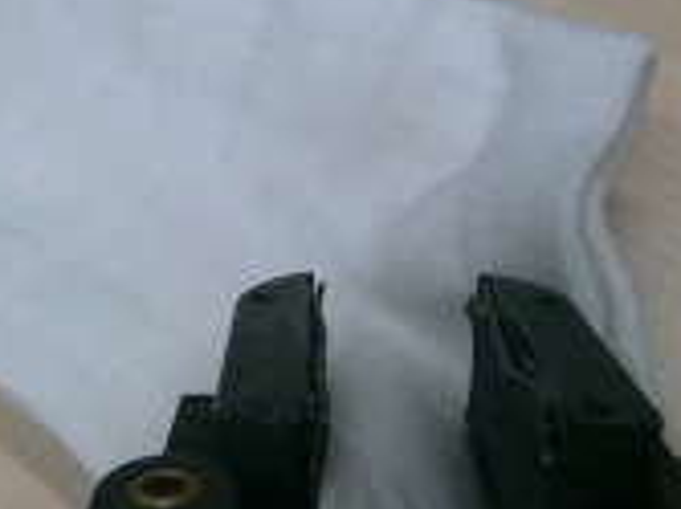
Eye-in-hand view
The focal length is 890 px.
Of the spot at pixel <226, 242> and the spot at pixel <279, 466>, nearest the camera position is the spot at pixel <279, 466>.
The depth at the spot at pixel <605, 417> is 70 mm.
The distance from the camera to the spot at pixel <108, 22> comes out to 145 mm.
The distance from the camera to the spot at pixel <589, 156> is 100 mm.
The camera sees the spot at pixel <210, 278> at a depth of 112 mm.
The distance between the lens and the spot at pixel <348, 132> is 117 mm.
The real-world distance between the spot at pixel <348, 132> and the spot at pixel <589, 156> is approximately 32 mm.
